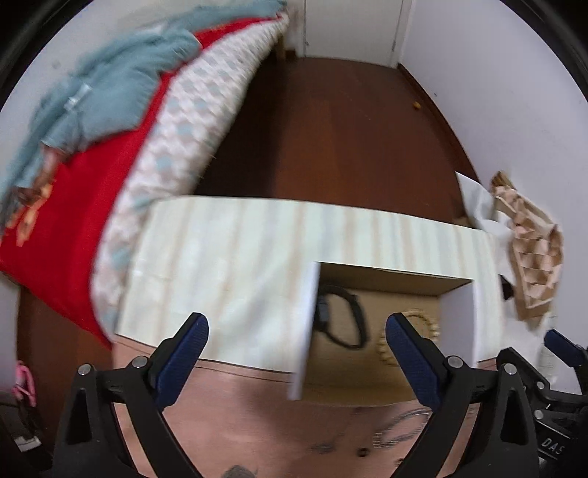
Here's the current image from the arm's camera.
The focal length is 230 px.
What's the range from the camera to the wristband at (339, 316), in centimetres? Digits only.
23.4
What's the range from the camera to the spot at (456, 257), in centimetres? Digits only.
26.2
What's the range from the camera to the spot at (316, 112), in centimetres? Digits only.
104.4
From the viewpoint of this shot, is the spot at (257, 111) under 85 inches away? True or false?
true
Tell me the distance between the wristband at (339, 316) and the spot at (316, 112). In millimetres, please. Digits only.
1142
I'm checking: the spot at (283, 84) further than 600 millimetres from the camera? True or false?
true
